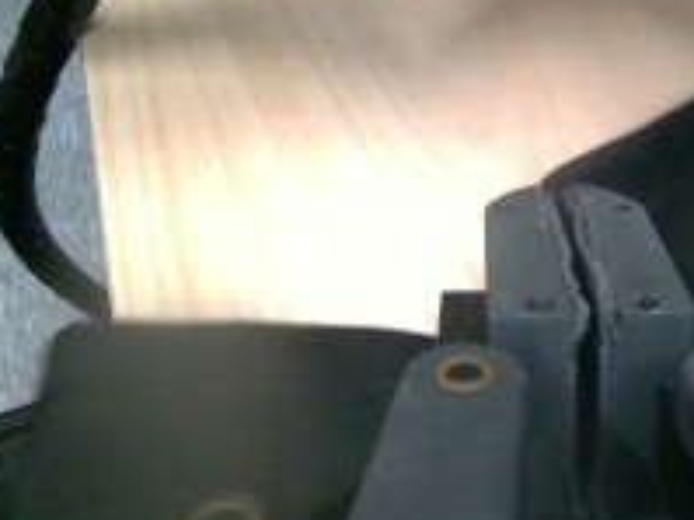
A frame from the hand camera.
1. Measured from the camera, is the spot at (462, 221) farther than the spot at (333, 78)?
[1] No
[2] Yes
1
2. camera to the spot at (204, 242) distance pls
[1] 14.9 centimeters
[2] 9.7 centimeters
1
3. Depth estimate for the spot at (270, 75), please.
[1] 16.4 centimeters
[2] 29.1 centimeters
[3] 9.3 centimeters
1
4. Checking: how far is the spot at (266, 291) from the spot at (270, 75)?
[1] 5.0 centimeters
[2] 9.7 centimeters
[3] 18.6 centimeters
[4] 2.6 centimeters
1
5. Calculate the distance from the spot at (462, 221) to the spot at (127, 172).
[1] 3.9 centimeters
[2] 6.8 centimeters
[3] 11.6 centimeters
2
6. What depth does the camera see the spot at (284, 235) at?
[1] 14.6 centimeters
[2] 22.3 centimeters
1
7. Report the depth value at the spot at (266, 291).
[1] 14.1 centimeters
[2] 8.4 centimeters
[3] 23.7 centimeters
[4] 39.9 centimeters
1
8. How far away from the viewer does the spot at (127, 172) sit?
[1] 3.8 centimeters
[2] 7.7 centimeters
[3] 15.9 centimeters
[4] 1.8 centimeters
3
